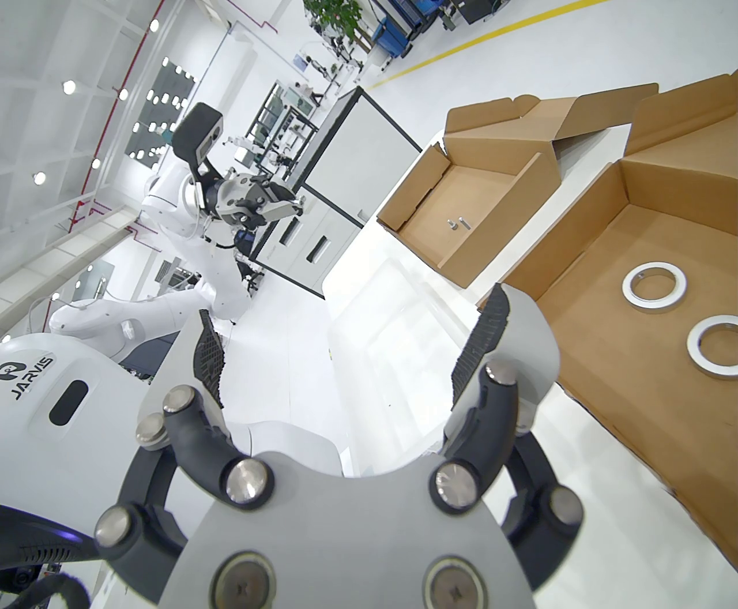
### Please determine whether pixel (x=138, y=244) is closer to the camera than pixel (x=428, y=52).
No

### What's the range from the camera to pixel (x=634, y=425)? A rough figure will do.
0.21 meters

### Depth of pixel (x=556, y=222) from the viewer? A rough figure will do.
0.29 meters

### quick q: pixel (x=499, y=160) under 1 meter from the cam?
Yes

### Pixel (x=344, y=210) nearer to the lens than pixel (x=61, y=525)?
No

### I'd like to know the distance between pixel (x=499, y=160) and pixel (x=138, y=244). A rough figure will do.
6.45 meters

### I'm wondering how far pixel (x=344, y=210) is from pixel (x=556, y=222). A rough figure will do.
0.92 meters

